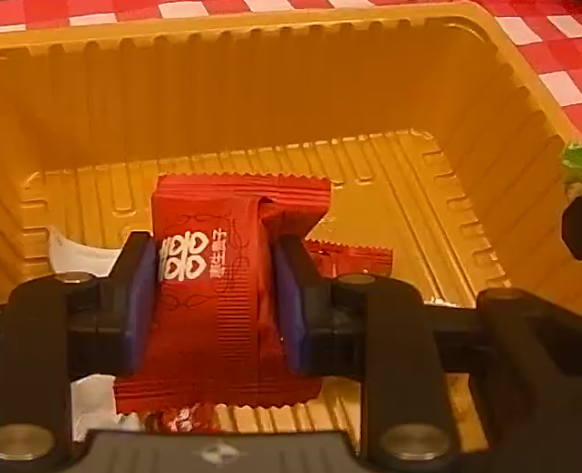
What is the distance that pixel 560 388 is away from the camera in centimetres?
7.4

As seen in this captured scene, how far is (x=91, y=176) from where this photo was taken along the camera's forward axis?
31.2 centimetres

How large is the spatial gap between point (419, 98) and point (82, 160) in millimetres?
177

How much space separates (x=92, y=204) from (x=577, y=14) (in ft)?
1.257

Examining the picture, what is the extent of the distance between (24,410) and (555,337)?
0.231 ft

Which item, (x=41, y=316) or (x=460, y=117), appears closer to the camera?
(x=41, y=316)

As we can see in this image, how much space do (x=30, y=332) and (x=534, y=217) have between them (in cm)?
26.3

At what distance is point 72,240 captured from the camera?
0.289 metres

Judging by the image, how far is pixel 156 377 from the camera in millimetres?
142

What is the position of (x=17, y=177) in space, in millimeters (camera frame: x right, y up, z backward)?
(-126, 24, -294)

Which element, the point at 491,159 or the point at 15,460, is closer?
the point at 15,460

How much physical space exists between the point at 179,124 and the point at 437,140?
140mm

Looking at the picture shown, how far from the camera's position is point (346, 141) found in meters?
0.352

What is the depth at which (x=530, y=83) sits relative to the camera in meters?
0.303

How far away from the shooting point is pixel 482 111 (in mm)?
328

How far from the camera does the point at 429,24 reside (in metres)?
0.324

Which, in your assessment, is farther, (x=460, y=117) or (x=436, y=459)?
(x=460, y=117)

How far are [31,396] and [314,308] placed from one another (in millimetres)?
49

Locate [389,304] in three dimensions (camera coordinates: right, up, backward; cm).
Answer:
(1.5, -1.1, -10.1)

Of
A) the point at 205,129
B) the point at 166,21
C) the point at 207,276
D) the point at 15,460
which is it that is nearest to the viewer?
the point at 15,460

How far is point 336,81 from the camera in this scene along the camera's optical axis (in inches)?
12.87

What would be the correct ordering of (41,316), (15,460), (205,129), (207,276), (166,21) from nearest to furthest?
(15,460) → (41,316) → (207,276) → (166,21) → (205,129)

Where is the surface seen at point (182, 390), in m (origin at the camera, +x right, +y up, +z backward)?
(-0.023, -0.034, -0.145)
